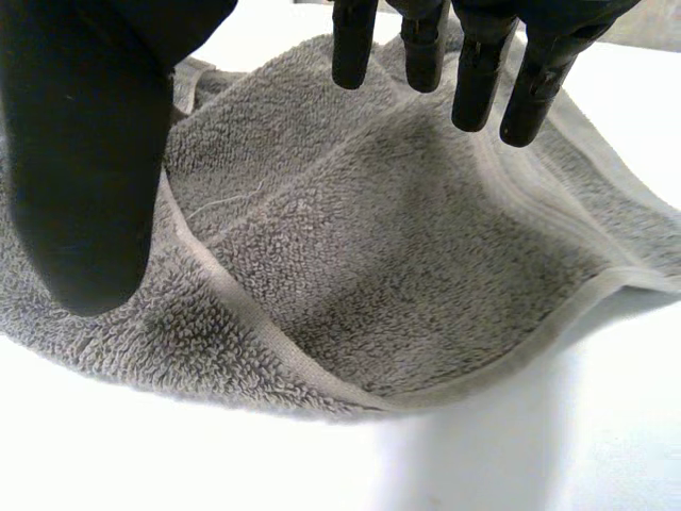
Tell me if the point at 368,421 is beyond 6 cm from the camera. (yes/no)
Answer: Yes
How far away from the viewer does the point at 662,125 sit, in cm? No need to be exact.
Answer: 32 cm
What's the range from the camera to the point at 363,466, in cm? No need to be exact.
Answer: 12 cm
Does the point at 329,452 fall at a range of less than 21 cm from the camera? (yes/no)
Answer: Yes
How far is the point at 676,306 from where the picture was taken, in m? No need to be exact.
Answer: 0.16 m
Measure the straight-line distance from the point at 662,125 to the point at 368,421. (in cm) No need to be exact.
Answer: 34 cm
